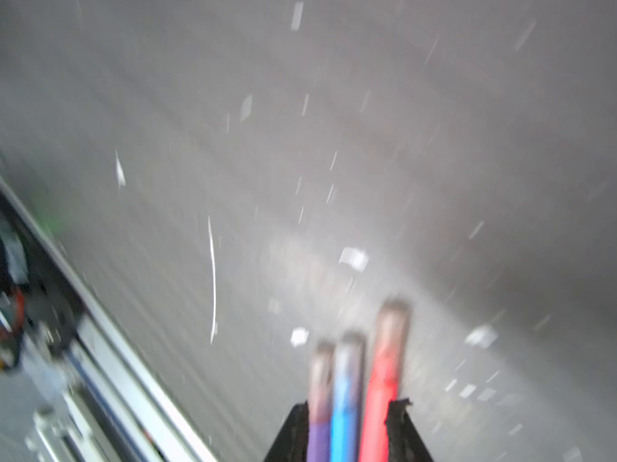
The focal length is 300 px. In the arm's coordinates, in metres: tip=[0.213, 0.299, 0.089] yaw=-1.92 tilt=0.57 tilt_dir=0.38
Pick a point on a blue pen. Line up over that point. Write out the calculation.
Blue pen: at (349, 347)
Where the gripper would land: (399, 342)
Offset right in the image ≈ -0.029 m
Offset up in the image ≈ -0.007 m
Image right, in the arm's axes = (cos(yaw), sin(yaw)) = (cos(-1.92), sin(-1.92)) = (-0.342, -0.940)
Image up, in the arm's axes = (-sin(yaw), cos(yaw)) = (0.940, -0.342)
Move = offset right · image right + offset up · image up = -0.029 · (-0.342, -0.940) + (-0.007) · (0.940, -0.342) = (0.003, 0.030) m
New position = tip + move = (0.213, 0.299) + (0.003, 0.030) = (0.216, 0.329) m
Length of the move = √(0.003² + 0.030²) = 0.030 m
Lined up to begin with (within 0.02 m)? 0.030 ≥ 0.02, so no
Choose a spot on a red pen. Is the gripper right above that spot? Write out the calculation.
Red pen: at (394, 315)
Where the gripper would land: (399, 342)
Offset right in the image ≈ -0.004 m
Offset up in the image ≈ 0.011 m
Image right, in the arm's axes = (cos(yaw), sin(yaw)) = (cos(-1.92), sin(-1.92)) = (-0.342, -0.940)
Image up, in the arm's axes = (-sin(yaw), cos(yaw)) = (0.940, -0.342)
Move = offset right · image right + offset up · image up = -0.004 · (-0.342, -0.940) + 0.011 · (0.940, -0.342) = (0.012, 0.000) m
New position = tip + move = (0.213, 0.299) + (0.012, 0.000) = (0.225, 0.299) m
Length of the move = √(0.012² + 0.000²) = 0.012 m
Lined up (within 0.02 m)? 0.012 < 0.02, so yes
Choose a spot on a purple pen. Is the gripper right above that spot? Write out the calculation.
Purple pen: at (322, 358)
Where the gripper would land: (399, 342)
Offset right in the image ≈ -0.045 m
Offset up in the image ≈ -0.014 m
Image right, in the arm's axes = (cos(yaw), sin(yaw)) = (cos(-1.92), sin(-1.92)) = (-0.342, -0.940)
Image up, in the arm's axes = (-sin(yaw), cos(yaw)) = (0.940, -0.342)
Move = offset right · image right + offset up · image up = -0.045 · (-0.342, -0.940) + (-0.014) · (0.940, -0.342) = (0.002, 0.047) m
New position = tip + move = (0.213, 0.299) + (0.002, 0.047) = (0.215, 0.346) m
Length of the move = √(0.002² + 0.047²) = 0.047 m
Lined up (within 0.02 m)? 0.047 ≥ 0.02, so no
